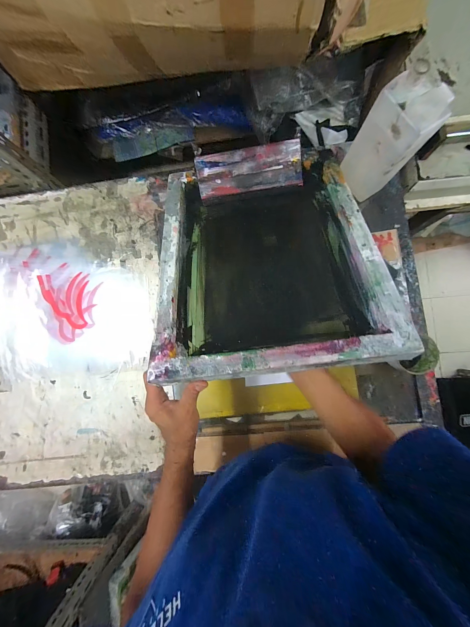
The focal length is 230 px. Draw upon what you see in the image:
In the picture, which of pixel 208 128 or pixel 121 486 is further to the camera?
pixel 121 486

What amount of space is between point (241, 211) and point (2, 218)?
60.9 cm

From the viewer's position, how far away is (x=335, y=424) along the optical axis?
370 millimetres

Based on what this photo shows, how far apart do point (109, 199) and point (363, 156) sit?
1.868 feet

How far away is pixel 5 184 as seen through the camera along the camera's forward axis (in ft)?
1.817

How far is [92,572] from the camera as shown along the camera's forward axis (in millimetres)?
807

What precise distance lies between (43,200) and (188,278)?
0.476 meters

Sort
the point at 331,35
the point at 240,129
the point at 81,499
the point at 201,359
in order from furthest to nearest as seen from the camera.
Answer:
the point at 81,499, the point at 240,129, the point at 331,35, the point at 201,359

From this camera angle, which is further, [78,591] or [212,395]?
[78,591]

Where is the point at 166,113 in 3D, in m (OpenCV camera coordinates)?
(-0.199, -0.583, 0.677)

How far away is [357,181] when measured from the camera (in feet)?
1.645

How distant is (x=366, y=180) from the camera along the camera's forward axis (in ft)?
1.563

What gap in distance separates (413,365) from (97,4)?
78.8 centimetres

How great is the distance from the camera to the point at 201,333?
37.4 cm

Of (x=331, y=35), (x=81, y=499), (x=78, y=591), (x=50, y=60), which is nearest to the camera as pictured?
(x=331, y=35)

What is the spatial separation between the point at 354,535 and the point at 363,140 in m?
0.609

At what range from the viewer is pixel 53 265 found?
56.9 centimetres

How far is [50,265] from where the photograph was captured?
56.9 centimetres

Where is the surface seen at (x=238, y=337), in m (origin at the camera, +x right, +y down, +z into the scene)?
(0.005, 0.038, 0.361)

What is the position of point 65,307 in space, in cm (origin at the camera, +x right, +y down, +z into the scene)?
(-40.7, -1.5, 55.9)

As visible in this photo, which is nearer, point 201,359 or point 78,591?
point 201,359

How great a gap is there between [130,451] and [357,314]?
1.843 ft

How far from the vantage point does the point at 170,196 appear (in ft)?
1.573
